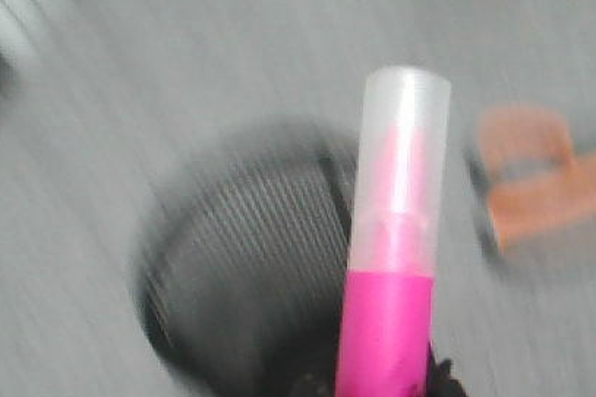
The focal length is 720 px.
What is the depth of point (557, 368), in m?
0.289
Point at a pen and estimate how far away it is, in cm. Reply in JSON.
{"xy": [397, 197], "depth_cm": 11.3}
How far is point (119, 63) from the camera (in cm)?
45.9
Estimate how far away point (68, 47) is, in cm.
47.6
